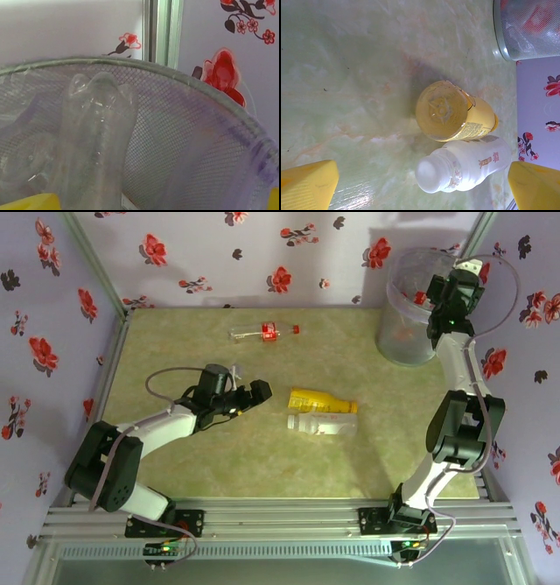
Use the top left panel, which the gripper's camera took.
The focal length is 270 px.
Moving straight along its axis, the tool tip reaches the level of the bin near (241, 138) after 87mm.
The arm's lateral step to align the jaws with the bin near (241, 138) is 54mm right.
